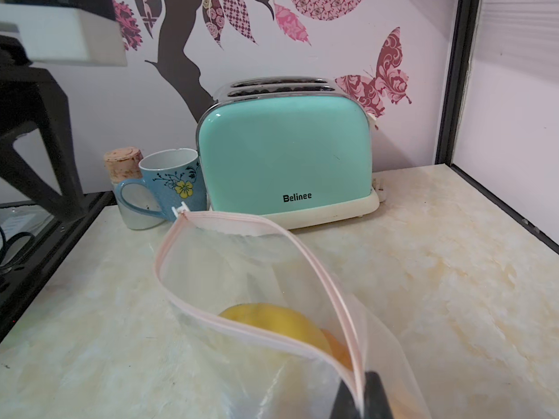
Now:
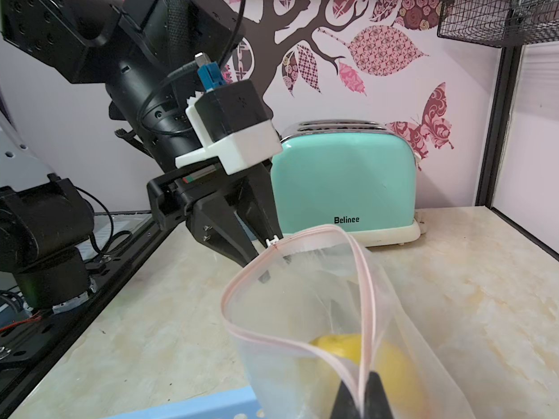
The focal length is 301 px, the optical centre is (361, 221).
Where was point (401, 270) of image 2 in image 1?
[361, 247]
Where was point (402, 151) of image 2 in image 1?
[355, 115]
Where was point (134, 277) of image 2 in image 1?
[44, 289]
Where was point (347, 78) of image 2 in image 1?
[285, 24]
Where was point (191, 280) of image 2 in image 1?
[119, 283]
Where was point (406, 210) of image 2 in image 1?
[362, 181]
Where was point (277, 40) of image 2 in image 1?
out of view
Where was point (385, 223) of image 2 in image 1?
[341, 197]
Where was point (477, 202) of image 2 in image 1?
[437, 160]
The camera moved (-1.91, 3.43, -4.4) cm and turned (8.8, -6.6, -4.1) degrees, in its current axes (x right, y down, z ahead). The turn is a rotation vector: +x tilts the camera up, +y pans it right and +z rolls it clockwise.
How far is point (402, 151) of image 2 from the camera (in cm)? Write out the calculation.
Same point in image 1: (355, 115)
Lens distortion: small, but non-square pixels can throw off triangulation
Estimated depth ≈ 49.2 cm
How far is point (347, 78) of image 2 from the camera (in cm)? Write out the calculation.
Same point in image 1: (285, 24)
Lens distortion: small, but non-square pixels can throw off triangulation
Estimated depth ≈ 64.3 cm
